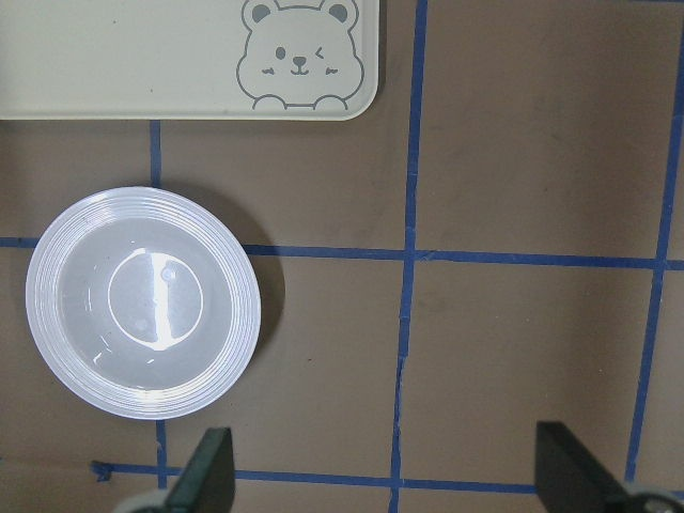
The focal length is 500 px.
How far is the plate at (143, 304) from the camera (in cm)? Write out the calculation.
Physical span ~ 22.2 cm
Edge pixels: (26, 302), (260, 302)
Apparent span = 260 - 26 = 234 px
Distance = focal length * physical span / apparent span = 500 * 22.2 / 234 = 47.4 cm
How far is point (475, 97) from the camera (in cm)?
45.3
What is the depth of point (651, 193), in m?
0.461
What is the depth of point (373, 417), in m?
0.506
